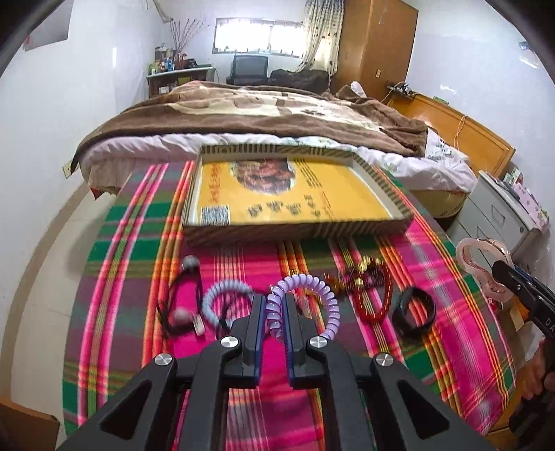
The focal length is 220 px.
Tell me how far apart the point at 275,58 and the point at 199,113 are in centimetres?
214.7

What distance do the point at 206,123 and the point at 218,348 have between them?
792 millimetres

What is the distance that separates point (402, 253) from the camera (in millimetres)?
275

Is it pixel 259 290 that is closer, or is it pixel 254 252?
pixel 259 290

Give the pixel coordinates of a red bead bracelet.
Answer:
[374, 307]

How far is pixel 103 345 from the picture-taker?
130mm

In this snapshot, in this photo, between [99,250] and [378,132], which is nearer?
[99,250]

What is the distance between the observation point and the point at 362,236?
28.9 cm

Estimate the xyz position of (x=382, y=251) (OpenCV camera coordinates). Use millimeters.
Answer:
(146, 34, 273)

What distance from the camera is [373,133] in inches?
39.23

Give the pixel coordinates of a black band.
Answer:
[414, 312]

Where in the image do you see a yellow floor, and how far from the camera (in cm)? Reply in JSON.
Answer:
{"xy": [295, 205], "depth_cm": 31.3}

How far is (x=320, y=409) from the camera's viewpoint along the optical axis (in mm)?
125

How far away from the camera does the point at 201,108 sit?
819 millimetres

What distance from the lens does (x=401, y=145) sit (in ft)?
3.169

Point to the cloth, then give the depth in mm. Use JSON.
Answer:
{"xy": [130, 257], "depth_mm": 213}

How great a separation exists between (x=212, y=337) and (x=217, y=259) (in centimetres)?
9.0

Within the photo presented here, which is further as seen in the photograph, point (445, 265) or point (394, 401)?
point (445, 265)

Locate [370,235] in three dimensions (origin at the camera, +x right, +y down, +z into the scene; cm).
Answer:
(13.5, 1.3, 29.3)

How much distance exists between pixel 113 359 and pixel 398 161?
97.7 centimetres

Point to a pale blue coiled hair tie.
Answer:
(227, 296)

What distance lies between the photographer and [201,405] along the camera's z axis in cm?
3.9

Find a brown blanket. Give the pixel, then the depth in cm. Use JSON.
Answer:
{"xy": [263, 110], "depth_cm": 93.6}
